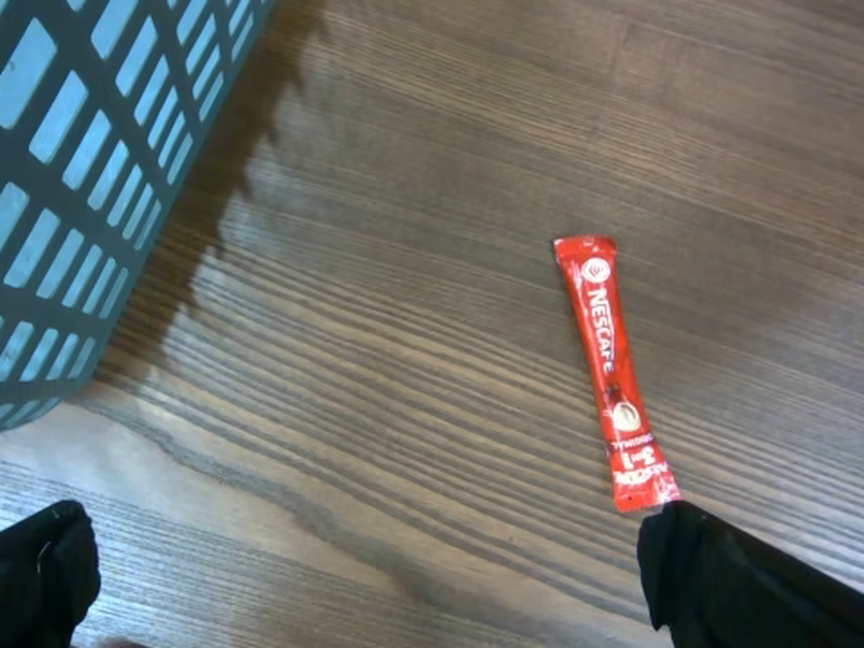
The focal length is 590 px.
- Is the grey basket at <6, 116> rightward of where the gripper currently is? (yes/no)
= no
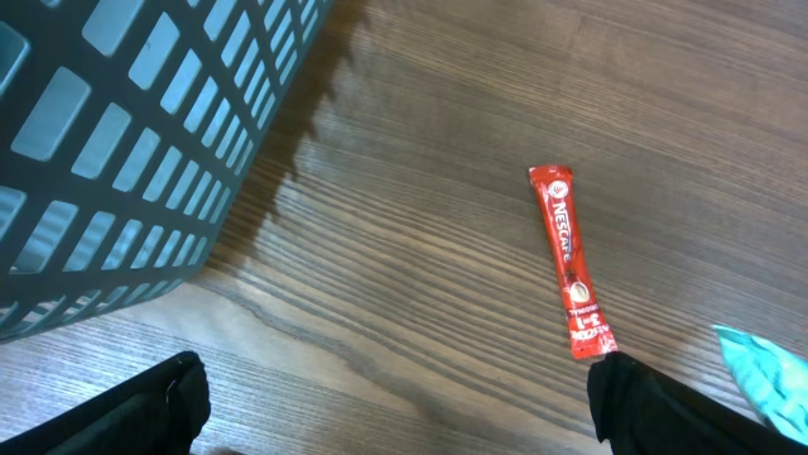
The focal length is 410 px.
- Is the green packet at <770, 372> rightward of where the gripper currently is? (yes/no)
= yes
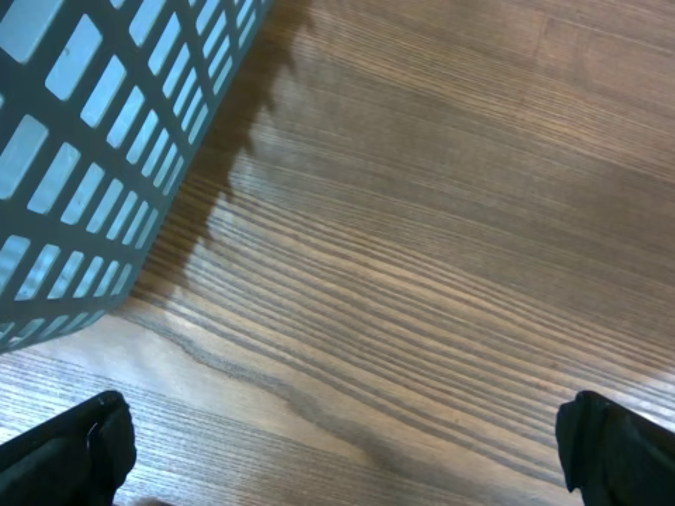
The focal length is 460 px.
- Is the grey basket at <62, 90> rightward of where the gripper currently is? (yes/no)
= no
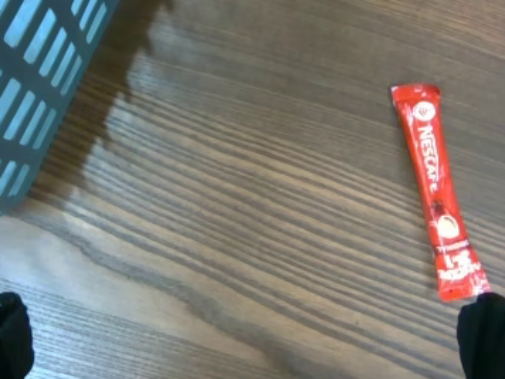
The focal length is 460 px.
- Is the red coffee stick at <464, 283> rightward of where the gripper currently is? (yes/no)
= yes
